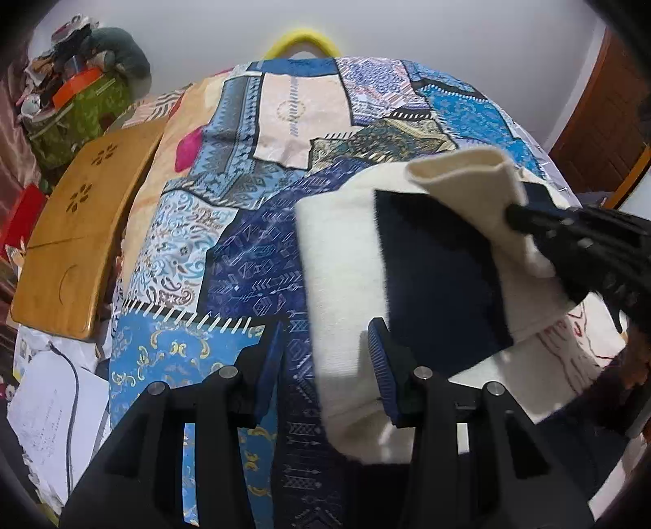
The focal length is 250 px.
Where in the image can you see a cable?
(76, 392)

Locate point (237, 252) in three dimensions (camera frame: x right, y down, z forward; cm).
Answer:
(-8.0, -0.9, 21.6)

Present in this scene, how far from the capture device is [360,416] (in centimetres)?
11.0

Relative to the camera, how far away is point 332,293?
0.484 feet

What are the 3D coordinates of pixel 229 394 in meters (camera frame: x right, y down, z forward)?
(-0.031, 0.042, 0.067)

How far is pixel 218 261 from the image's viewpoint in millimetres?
210

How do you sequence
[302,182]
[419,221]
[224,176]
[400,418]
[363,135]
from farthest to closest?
[363,135]
[224,176]
[302,182]
[419,221]
[400,418]

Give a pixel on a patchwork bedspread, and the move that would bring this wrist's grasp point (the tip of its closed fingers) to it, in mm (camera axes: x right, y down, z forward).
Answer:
[260,171], offset (-91, -162, 196)

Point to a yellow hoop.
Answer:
[303, 39]

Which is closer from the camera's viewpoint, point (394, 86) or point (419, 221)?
point (419, 221)

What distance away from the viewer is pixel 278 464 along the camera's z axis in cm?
11.5

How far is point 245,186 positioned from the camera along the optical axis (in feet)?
0.973

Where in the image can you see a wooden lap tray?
[77, 240]

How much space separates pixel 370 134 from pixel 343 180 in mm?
168

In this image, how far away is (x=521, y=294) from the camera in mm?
148

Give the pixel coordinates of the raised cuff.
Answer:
[464,179]

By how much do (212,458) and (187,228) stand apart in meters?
0.222

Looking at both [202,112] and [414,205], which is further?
[202,112]

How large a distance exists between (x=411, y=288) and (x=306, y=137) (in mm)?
338

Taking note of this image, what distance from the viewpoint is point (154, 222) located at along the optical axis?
215mm

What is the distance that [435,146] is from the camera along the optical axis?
30.5 centimetres

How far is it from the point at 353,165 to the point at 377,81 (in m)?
0.346
